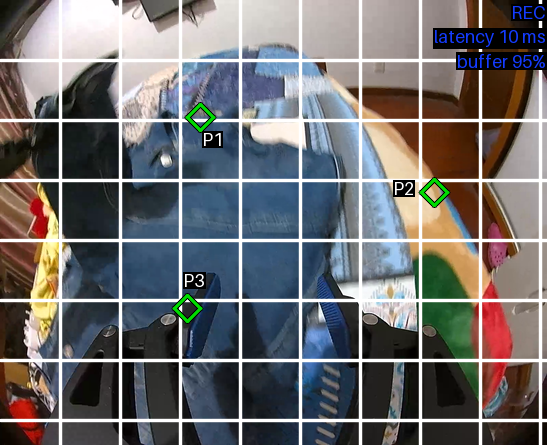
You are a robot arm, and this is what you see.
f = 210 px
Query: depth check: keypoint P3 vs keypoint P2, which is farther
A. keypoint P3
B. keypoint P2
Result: B
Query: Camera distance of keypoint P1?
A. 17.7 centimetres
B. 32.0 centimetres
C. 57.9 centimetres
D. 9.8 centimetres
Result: B
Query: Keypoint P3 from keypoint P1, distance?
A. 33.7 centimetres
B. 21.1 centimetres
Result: A
